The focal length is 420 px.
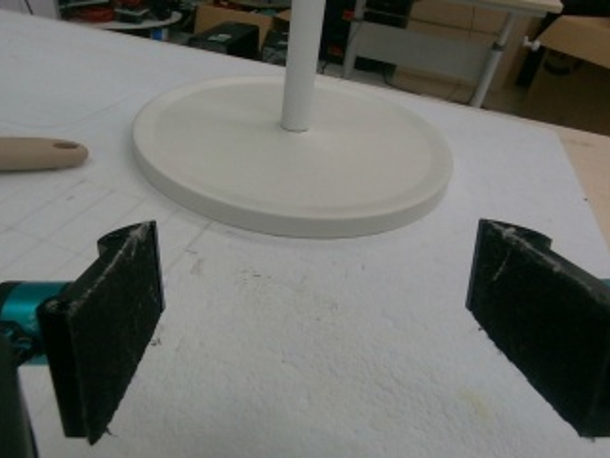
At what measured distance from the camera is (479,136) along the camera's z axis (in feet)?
1.112

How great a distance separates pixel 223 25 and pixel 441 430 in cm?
196.9

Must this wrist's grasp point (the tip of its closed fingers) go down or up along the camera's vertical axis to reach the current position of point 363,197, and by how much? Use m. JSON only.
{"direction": "up", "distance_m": 0.023}

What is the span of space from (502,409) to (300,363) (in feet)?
0.229

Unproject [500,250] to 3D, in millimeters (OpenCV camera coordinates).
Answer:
(41, 5, 92)

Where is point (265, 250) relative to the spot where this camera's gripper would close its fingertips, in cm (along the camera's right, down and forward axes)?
(-1.8, 0.4, 7.9)

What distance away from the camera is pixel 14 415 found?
0.142ft

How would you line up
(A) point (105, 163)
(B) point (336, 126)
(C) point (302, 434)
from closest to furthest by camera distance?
(C) point (302, 434)
(A) point (105, 163)
(B) point (336, 126)

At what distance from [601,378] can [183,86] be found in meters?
0.313

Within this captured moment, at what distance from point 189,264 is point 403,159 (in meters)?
0.150

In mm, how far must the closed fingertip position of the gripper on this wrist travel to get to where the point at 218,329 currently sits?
60

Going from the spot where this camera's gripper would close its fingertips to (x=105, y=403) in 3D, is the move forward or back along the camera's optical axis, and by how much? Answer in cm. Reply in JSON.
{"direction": "back", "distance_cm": 4.5}

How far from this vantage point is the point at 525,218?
247 mm

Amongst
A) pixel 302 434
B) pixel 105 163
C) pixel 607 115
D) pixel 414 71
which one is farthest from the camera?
pixel 414 71

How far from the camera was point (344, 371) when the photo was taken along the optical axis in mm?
147

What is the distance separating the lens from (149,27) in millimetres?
2610

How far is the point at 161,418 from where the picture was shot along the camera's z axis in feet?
0.404

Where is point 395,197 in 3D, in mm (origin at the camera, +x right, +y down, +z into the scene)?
(47, -17, 224)

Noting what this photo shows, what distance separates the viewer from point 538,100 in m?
2.132

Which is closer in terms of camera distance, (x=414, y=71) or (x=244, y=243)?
(x=244, y=243)

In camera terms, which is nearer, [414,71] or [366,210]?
[366,210]

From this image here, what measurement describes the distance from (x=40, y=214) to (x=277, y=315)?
4.95 inches

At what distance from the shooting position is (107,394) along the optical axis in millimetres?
68

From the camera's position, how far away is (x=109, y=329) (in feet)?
0.229

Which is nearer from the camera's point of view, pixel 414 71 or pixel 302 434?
pixel 302 434

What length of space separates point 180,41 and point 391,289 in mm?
3075

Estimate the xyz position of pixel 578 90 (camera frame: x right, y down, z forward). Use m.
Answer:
(1.206, -0.613, 1.923)
